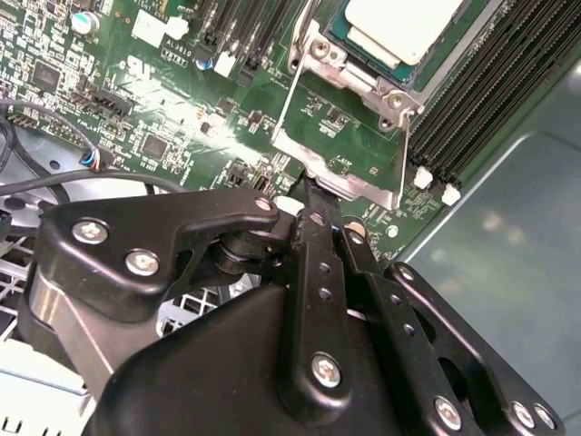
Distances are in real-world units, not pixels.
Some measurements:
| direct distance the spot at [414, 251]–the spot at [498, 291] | 52 mm. |
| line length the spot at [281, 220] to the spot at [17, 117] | 158 mm. |
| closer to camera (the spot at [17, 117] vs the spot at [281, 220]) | The spot at [281, 220]. |
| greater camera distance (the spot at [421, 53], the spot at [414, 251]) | The spot at [414, 251]. |
